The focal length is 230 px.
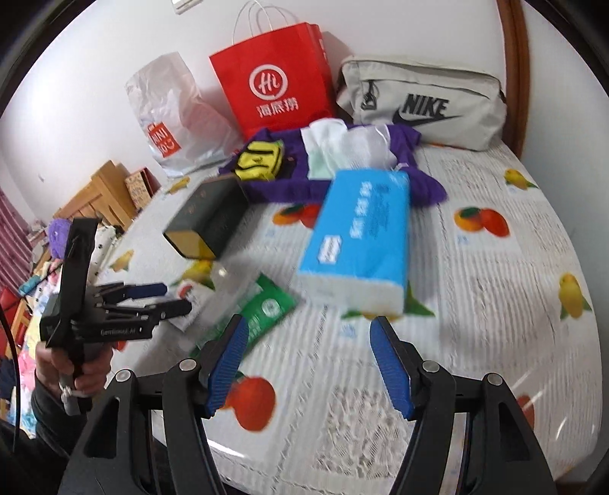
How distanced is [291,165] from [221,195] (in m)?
0.17

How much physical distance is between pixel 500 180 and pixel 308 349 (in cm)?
39.3

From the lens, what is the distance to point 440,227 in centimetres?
25.1

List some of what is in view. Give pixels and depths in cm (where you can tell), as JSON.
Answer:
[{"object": "blue tissue pack", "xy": [358, 236], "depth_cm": 19.4}, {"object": "green packet", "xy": [251, 316]}]

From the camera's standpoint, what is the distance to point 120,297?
0.21 metres

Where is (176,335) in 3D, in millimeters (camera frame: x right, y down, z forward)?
(-162, 94, 242)

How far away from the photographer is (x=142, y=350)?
0.777 feet

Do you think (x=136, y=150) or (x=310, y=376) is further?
(x=136, y=150)

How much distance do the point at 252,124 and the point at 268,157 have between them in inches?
6.93

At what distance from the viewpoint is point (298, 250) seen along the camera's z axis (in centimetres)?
28.4

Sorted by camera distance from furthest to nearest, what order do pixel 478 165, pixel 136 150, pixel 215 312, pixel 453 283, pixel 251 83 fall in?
pixel 136 150 → pixel 251 83 → pixel 478 165 → pixel 215 312 → pixel 453 283

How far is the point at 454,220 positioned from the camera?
253 millimetres

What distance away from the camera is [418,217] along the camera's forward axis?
10.60 inches

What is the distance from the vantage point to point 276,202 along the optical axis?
0.35 m

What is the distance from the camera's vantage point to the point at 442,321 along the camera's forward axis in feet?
0.61

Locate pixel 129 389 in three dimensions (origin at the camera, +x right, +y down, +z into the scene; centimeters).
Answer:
(-6.1, 4.5, 5.3)

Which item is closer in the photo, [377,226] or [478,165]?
[377,226]

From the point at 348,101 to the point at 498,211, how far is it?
0.36 m
